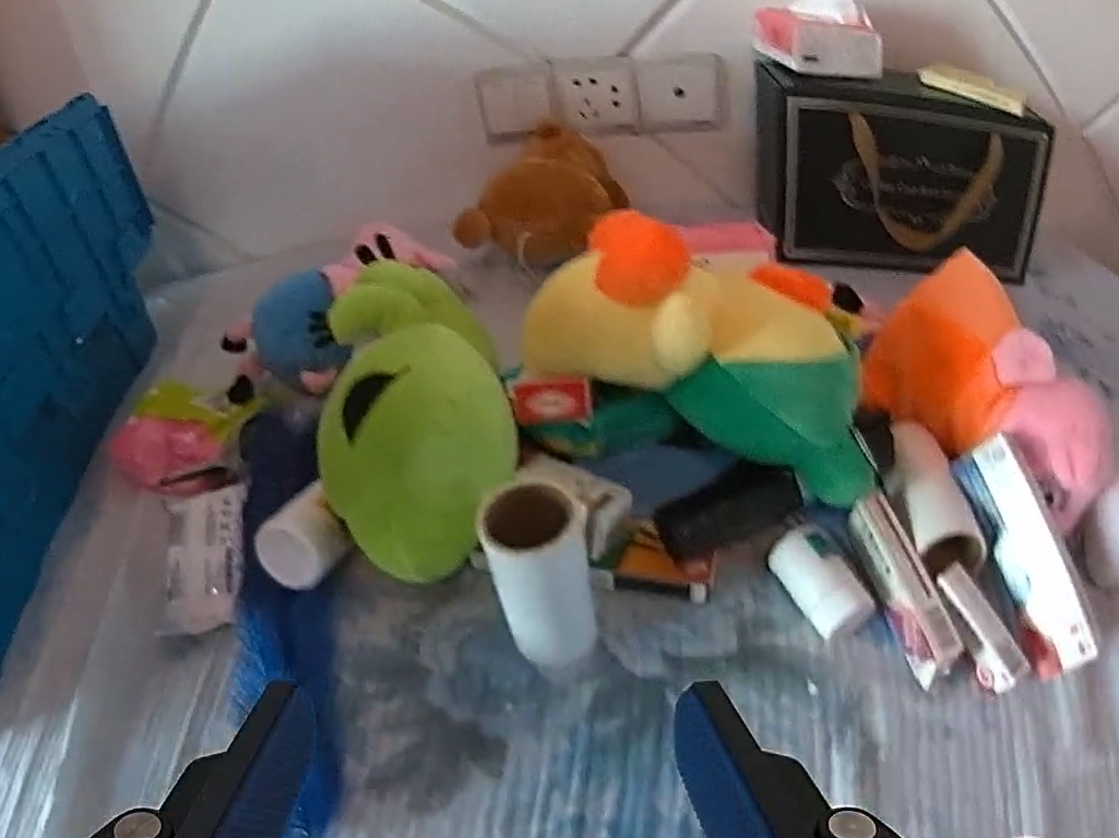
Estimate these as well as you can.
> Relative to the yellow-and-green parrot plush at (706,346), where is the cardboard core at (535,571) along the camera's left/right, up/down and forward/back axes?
Left: 0.079 m, then down: 0.101 m, then back: 0.001 m
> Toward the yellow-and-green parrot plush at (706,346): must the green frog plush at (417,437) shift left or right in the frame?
Right
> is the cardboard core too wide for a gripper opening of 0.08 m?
No
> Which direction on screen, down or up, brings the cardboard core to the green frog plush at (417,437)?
Up
